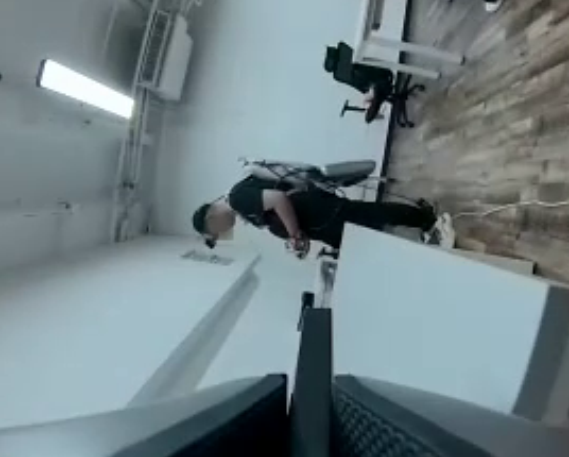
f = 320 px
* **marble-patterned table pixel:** not in frame
* **distance camera to the table at column 45, row 336:** 4.8 ft
